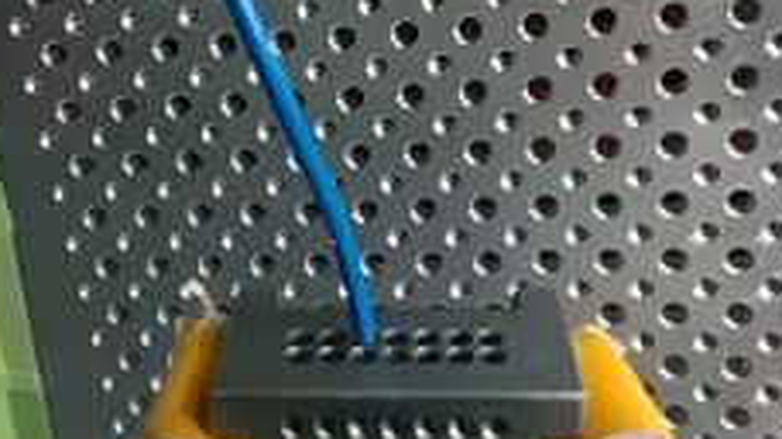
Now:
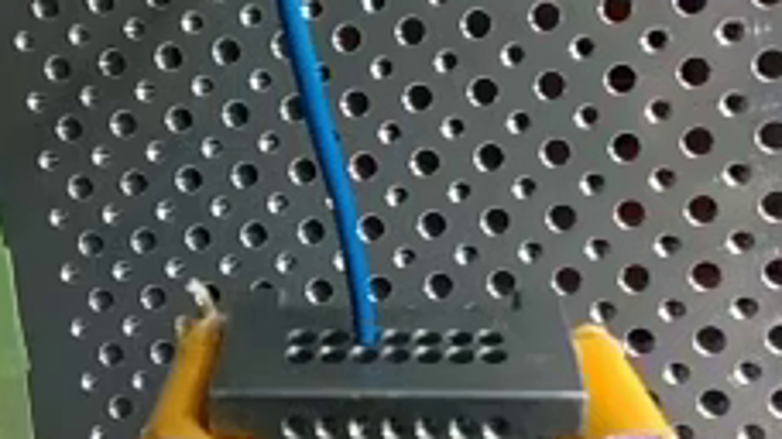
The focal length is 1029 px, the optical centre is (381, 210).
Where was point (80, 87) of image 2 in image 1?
out of view
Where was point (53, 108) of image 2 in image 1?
out of view
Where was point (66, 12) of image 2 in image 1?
out of view
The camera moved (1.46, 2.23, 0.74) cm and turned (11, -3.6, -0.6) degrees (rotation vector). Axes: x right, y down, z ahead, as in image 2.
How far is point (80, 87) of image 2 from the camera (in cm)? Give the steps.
Same point in image 1: out of view, so can't triangulate
Depth: about 34.0 cm
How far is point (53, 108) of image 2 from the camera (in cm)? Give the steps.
Same point in image 1: out of view, so can't triangulate
Depth: about 34.4 cm
